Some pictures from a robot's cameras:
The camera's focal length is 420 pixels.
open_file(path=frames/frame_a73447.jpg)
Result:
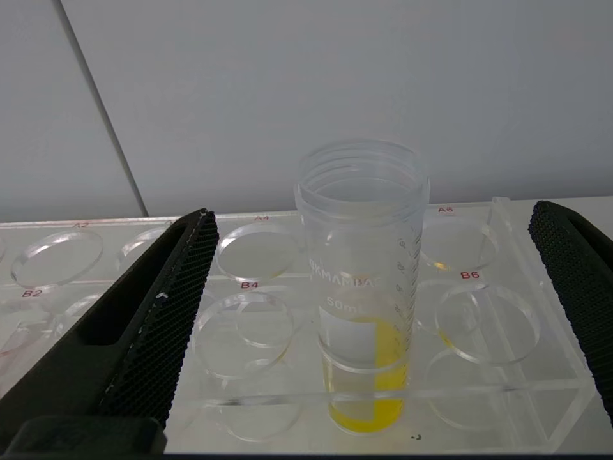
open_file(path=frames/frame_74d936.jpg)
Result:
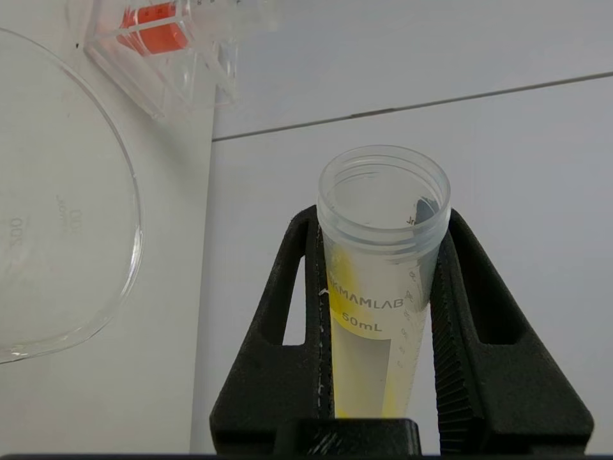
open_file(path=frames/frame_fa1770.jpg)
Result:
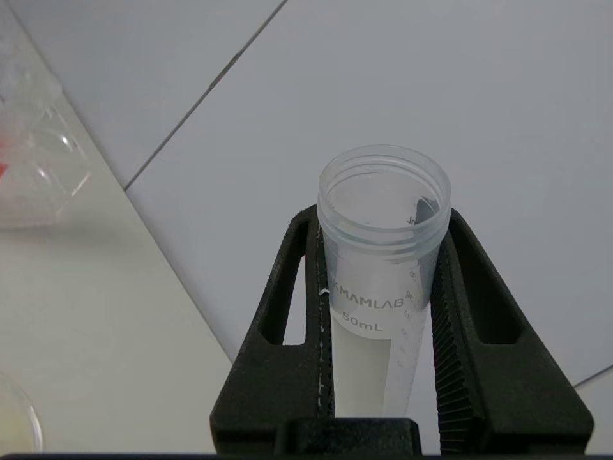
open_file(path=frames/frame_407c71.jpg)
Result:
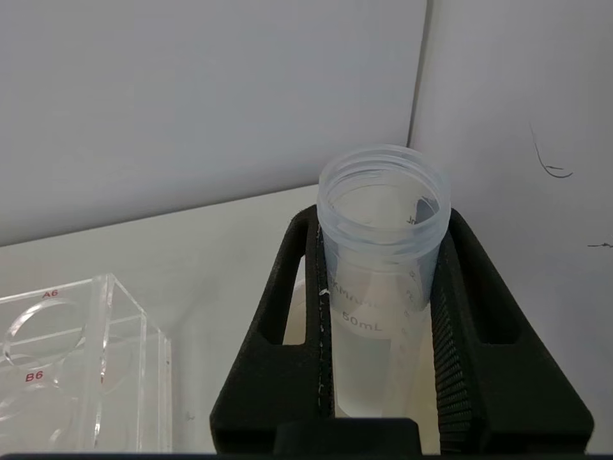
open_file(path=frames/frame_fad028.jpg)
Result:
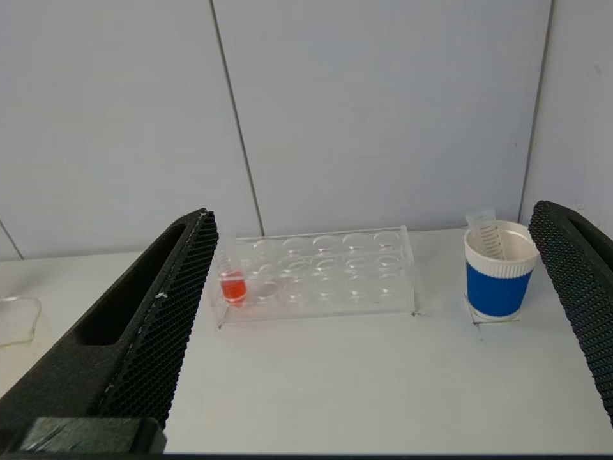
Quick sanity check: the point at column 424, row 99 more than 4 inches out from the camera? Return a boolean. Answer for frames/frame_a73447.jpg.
true
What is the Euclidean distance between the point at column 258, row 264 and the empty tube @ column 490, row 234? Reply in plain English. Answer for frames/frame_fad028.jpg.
approx 11.6 inches
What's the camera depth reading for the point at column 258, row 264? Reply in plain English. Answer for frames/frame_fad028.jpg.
It's 22.2 inches away.
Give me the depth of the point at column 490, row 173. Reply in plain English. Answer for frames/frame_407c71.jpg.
About 8.8 inches.
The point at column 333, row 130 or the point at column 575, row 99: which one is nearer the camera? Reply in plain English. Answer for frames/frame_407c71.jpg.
The point at column 575, row 99 is closer to the camera.
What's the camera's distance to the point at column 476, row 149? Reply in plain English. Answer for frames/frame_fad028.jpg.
Roughly 22.1 inches.
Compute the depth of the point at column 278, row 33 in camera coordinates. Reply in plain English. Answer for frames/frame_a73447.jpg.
9.2 inches from the camera.
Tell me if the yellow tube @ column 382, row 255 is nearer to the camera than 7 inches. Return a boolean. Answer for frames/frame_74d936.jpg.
true
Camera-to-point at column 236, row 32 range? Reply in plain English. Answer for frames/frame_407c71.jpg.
Its depth is about 9.2 inches.
